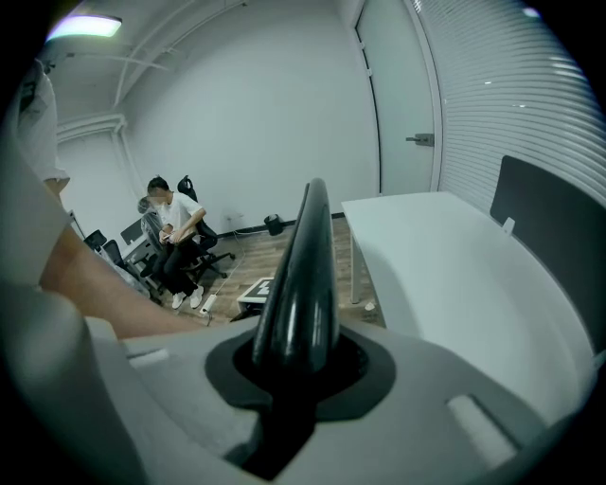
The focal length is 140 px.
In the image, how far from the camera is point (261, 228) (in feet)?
7.346

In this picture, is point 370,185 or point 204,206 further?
point 204,206

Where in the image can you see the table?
[455, 276]

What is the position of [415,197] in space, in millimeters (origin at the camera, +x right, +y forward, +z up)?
(526, 552, 205)

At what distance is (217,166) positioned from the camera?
1.727 m

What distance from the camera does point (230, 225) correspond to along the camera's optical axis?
2284 millimetres

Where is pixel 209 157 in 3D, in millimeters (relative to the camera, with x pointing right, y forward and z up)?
(-1338, 1659, 1200)

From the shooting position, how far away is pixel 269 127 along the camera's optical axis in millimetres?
1414

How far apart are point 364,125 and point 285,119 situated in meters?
0.906

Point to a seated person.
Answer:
(174, 237)

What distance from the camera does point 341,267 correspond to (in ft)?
4.317

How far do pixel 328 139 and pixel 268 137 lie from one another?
2.357 feet

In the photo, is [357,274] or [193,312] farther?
[193,312]

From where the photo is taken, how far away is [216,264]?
1798mm

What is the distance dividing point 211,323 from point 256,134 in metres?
2.122

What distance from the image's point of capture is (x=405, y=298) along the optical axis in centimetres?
23.4

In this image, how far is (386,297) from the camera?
0.822 feet

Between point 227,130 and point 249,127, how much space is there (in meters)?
0.319

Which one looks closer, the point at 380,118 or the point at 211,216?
the point at 380,118
